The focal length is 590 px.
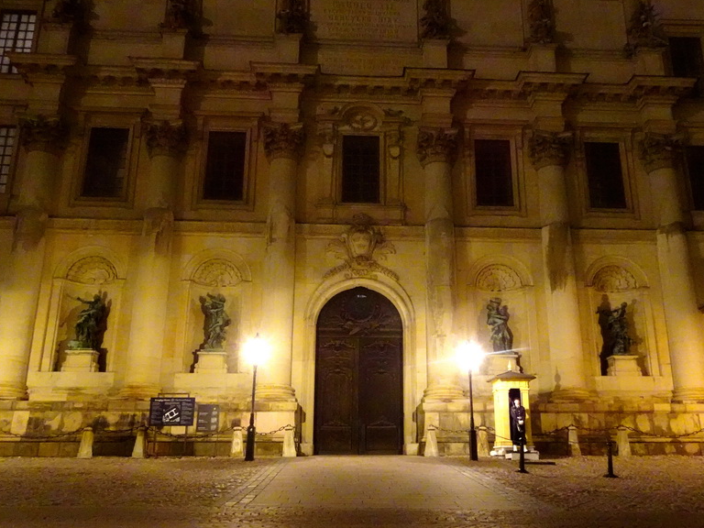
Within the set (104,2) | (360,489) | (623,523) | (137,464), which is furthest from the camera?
(104,2)

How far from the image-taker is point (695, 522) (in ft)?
24.1

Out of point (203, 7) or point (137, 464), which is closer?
point (137, 464)

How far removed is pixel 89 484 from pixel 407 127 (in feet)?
56.0

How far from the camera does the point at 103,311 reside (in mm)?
21582

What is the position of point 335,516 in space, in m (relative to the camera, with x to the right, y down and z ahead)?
(-0.22, 3.36, 7.86)

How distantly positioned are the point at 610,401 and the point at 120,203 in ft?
63.6

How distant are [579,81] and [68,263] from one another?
67.2 feet

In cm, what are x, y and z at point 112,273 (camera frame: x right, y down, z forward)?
(-877, 36, 2216)

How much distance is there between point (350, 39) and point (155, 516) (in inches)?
833

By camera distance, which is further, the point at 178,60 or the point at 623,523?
the point at 178,60

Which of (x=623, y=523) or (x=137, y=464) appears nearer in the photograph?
(x=623, y=523)

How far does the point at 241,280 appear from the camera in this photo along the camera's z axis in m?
22.1

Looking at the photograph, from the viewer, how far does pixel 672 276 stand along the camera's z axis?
843 inches

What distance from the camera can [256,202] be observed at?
74.7 feet

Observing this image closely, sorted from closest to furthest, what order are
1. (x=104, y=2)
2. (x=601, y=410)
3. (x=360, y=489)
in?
(x=360, y=489)
(x=601, y=410)
(x=104, y=2)

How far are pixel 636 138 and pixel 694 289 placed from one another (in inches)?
257

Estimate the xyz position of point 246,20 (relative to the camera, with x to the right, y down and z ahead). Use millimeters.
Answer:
(-4376, -10120, 24825)

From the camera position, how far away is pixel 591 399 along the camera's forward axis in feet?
66.3

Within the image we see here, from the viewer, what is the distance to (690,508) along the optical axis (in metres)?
8.47

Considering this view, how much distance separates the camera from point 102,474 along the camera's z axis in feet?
43.5

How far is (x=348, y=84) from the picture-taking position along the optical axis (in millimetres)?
23330

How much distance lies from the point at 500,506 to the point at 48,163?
2050 centimetres
